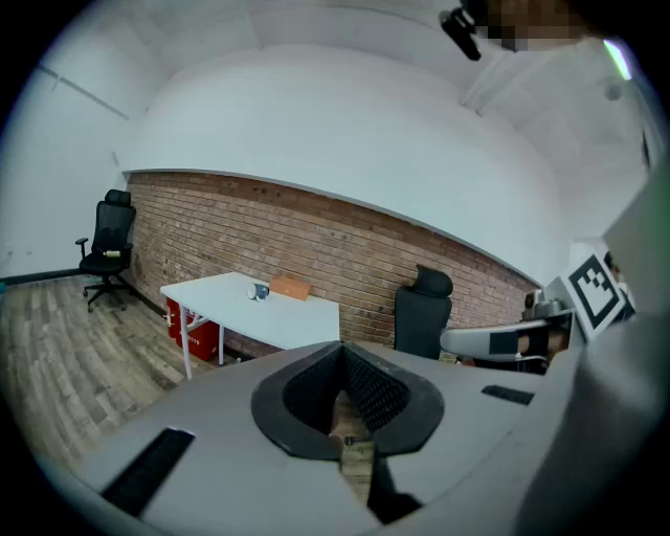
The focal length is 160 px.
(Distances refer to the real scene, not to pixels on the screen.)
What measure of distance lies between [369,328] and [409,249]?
62.3 centimetres

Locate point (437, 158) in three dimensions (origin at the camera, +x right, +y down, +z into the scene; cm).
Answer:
(67.9, -73.2, 84.4)

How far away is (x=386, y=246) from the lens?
1.034 meters

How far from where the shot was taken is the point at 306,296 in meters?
0.911

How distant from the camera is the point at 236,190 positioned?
993 mm

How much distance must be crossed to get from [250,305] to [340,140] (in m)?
1.066

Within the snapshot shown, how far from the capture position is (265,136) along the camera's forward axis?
830mm

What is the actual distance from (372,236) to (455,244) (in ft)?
2.215

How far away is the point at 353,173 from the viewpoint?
0.860 meters

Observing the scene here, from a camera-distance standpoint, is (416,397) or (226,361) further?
(226,361)

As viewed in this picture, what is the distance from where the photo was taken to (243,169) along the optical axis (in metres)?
0.847

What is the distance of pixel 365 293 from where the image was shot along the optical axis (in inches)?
41.43

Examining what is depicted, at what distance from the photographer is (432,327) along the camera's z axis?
0.857 meters

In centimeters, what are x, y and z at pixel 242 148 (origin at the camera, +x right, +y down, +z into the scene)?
(-64.4, -80.7, 83.3)

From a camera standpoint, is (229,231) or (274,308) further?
(229,231)

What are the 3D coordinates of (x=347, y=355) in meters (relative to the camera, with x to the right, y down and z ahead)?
(0.007, 0.061, 0.099)

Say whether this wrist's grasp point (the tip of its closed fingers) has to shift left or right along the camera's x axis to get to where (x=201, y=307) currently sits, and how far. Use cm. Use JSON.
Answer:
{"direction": "left", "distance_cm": 52.4}

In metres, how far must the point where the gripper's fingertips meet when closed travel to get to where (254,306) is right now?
0.681

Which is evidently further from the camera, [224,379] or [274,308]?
[274,308]

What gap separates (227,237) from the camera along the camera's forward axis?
101.8cm

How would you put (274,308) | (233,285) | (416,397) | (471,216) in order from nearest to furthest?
(416,397)
(274,308)
(233,285)
(471,216)

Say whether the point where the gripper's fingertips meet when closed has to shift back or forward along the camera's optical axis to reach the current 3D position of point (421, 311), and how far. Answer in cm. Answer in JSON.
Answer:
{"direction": "forward", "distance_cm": 72.8}

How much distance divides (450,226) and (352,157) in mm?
766

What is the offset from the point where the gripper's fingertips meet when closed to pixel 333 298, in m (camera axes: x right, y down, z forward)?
(-0.032, 0.167, 0.943)

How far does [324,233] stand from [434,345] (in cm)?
102.9

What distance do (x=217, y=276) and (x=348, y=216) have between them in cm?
91.5

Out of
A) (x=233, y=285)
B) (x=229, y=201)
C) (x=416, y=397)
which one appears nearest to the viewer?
(x=416, y=397)
